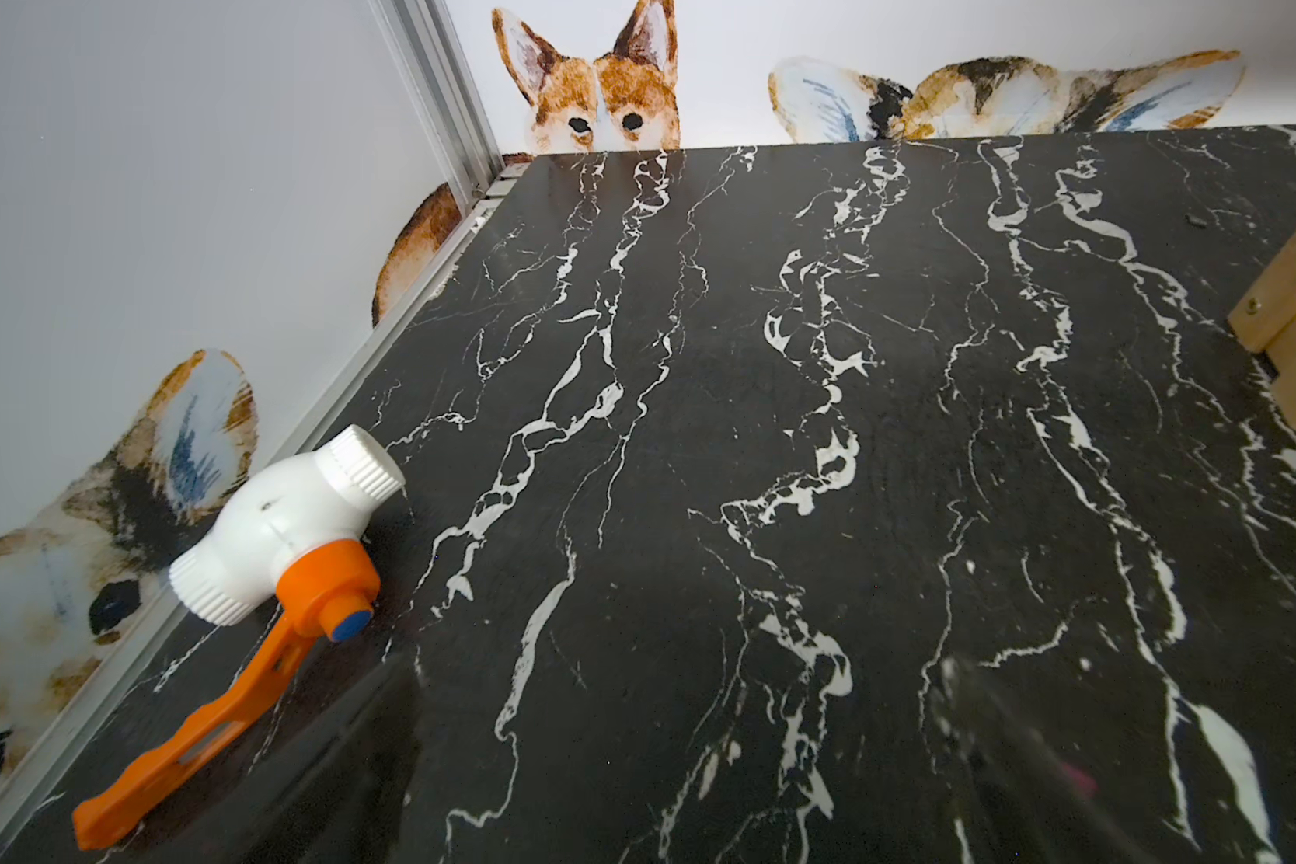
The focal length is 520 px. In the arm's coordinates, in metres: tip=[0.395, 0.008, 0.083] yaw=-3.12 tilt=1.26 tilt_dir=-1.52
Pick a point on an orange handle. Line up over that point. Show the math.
Orange handle: at (235, 712)
Spot straight below the gripper: (711, 773)
Gap right in the picture ≈ -0.144 m
Gap up in the picture ≈ 0.015 m
Picture right, in the arm's axes = (cos(yaw), sin(yaw)) = (cos(-3.12), sin(-3.12)) = (-1.000, -0.022)
Picture up, in the arm's axes = (-sin(yaw), cos(yaw)) = (0.022, -1.000)
Move = gap right × picture right + gap up × picture up = -0.144 × (-1.000, -0.022) + 0.015 × (0.022, -1.000) = (0.144, -0.012) m
Target = tip + move = (0.395, 0.008) + (0.144, -0.012) = (0.539, -0.004) m
Length of the move = √(0.144² + (-0.012)²) = 0.144 m
Lined up to begin with (within 0.02 m)? 0.144 ≥ 0.02, so no
